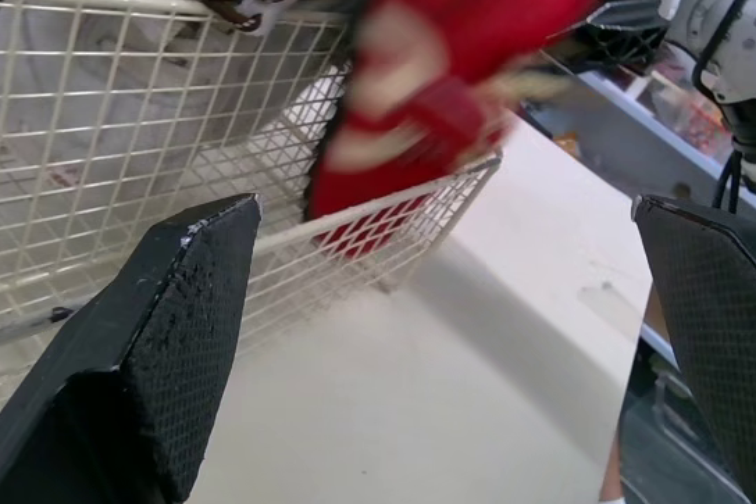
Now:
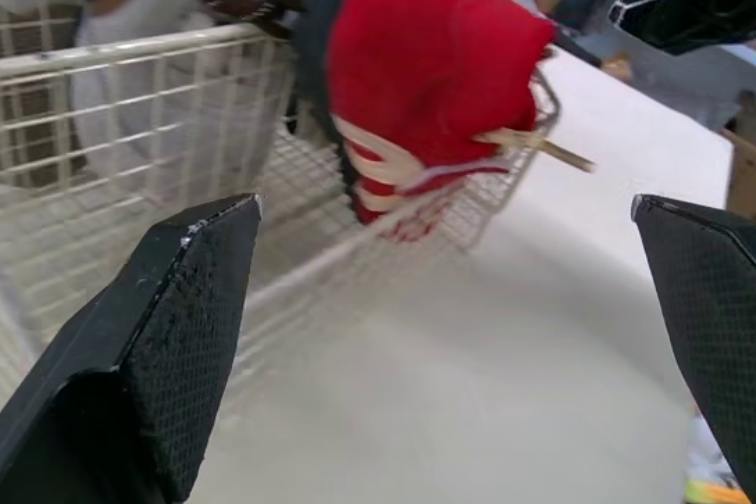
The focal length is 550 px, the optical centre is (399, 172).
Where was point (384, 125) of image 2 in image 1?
moved
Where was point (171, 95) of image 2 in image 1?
[103, 67]
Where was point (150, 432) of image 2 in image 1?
on the gripper
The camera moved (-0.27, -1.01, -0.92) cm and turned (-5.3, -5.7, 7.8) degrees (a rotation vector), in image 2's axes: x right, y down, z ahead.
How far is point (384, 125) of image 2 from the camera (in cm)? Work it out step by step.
Same point in image 1: it moved, so can't triangulate
Depth by eye ~ 16.2 cm
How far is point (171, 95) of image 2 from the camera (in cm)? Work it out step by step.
Same point in image 1: (103, 67)
Lens distortion: small
With the camera's turn undone = (103, 67) rotated by (5.3, 5.7, -7.8) degrees = (151, 56)
Shift in y = 56 - 95 = -39 px
Pixels from centre = 56 - 172 = -116 px
Depth = (focal length * move down - pixels from centre * move ahead) / shift = (550 * (-1.01) - (-116) * (-0.92)) / (-39) = (-555.5 - 106.72) / (-39) = -662.22 / (-39) = 17.0 cm
